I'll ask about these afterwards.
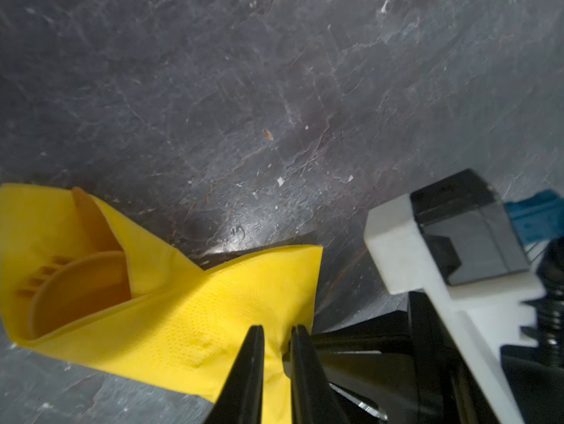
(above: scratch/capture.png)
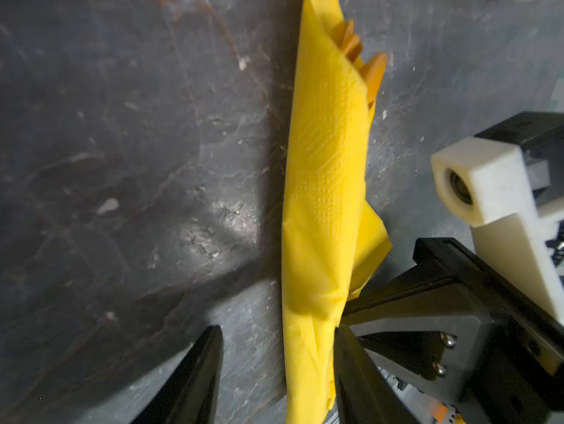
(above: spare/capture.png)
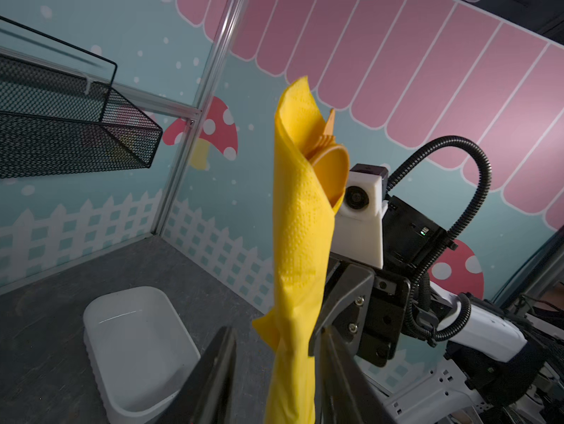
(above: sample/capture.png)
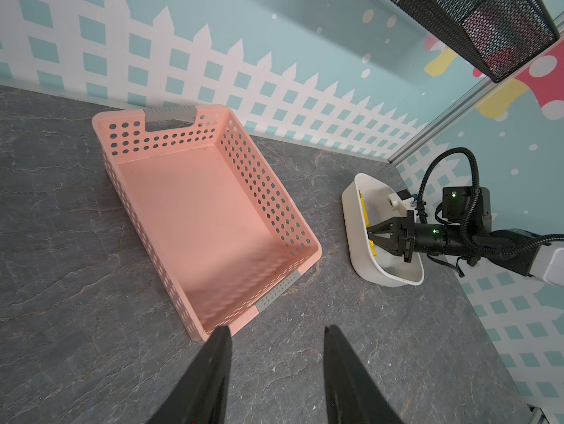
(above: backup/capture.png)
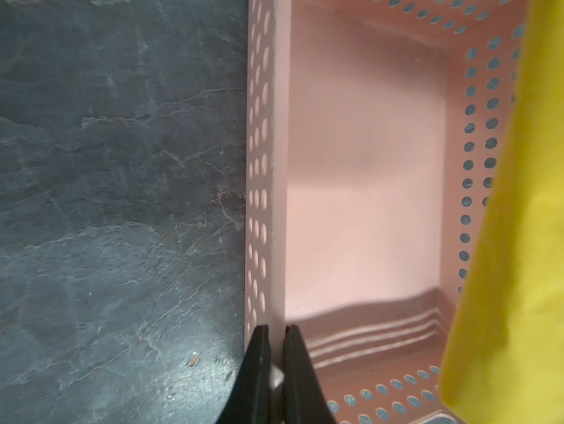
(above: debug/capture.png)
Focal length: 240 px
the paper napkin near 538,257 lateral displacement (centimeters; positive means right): +7
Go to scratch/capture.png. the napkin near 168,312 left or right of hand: left
